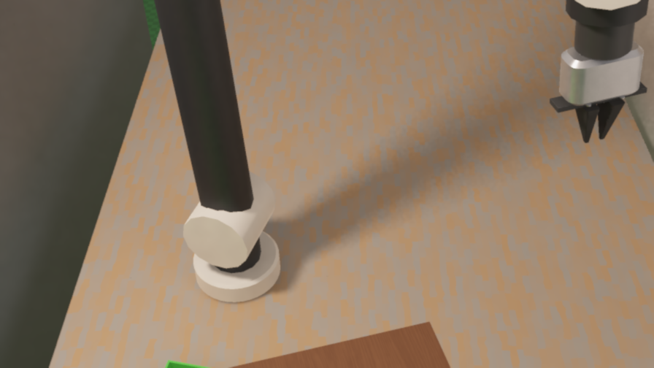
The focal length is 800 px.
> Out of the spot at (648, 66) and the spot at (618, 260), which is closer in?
the spot at (618, 260)
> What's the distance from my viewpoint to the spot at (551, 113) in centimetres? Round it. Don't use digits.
one hundred forty centimetres
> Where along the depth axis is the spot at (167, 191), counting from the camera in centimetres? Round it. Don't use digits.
one hundred twenty-eight centimetres
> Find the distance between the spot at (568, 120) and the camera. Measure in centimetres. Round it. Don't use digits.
one hundred thirty-nine centimetres
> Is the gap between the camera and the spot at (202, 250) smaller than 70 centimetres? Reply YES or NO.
NO
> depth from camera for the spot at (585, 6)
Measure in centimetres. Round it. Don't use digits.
sixty-eight centimetres
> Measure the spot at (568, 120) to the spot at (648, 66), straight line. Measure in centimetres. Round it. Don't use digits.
seventeen centimetres
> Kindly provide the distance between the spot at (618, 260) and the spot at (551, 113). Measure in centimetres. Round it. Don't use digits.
thirty-five centimetres
